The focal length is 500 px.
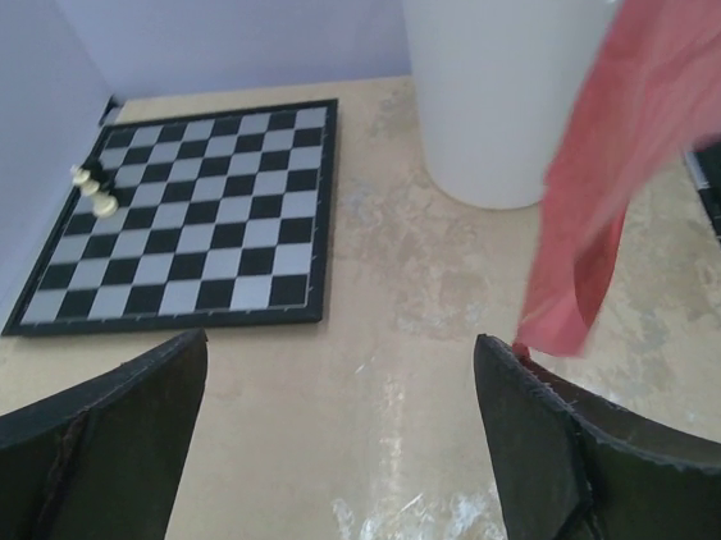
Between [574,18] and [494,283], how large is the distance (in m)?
0.223

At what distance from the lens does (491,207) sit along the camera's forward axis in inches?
19.89

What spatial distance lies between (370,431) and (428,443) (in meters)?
0.046

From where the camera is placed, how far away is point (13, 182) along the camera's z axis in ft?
1.916

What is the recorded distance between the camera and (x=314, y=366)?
43.6 cm

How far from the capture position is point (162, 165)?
1.956 feet

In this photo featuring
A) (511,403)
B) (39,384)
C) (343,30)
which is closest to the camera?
(511,403)

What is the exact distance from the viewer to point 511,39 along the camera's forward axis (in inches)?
13.73

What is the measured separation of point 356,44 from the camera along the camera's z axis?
66.9 centimetres

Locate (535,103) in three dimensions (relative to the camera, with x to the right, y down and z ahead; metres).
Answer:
(0.140, -0.133, 0.394)

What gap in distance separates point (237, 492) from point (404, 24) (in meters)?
0.573

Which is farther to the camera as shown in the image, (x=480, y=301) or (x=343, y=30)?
(x=343, y=30)

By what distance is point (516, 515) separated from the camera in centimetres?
10.9

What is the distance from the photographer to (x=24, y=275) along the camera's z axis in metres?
0.554

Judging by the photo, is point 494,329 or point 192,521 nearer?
point 192,521

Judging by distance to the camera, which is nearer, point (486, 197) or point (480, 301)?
point (480, 301)

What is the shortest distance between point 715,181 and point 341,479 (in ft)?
1.478

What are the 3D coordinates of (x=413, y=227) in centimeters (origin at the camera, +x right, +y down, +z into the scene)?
(5.4, -4.4, 51.2)

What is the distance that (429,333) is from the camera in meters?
0.439

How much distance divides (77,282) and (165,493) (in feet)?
1.496

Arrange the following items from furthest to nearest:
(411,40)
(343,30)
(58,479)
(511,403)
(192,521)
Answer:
1. (343,30)
2. (411,40)
3. (192,521)
4. (511,403)
5. (58,479)

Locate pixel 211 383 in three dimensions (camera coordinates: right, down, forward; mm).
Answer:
(-131, 100, 441)

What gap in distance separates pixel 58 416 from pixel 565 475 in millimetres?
88
